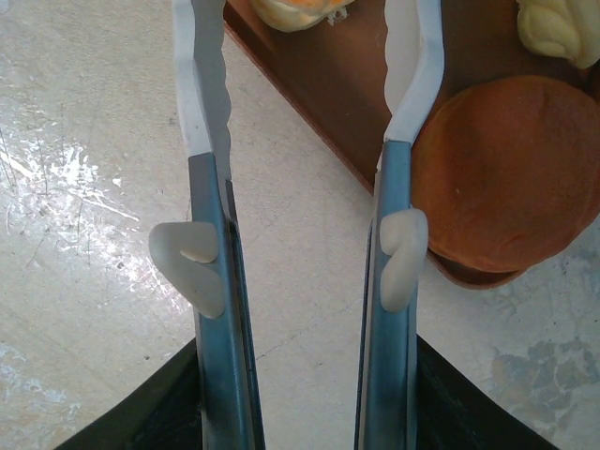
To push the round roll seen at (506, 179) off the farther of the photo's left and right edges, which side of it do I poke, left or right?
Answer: right
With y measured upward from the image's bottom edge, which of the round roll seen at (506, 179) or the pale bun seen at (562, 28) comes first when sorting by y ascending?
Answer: the round roll
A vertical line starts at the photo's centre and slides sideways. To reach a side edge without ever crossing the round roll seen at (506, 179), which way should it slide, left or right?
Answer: left
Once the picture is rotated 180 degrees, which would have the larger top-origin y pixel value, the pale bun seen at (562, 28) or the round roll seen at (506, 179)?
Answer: the pale bun
